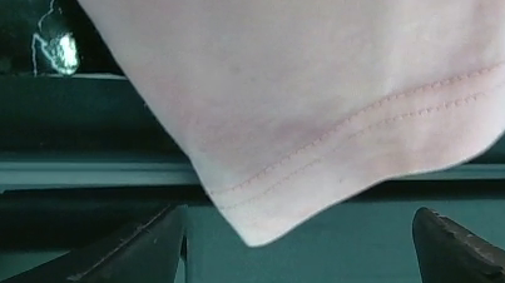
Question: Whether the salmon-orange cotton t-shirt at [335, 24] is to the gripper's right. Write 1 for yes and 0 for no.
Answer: 1

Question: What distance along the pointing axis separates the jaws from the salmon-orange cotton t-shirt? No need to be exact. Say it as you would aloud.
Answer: Three centimetres

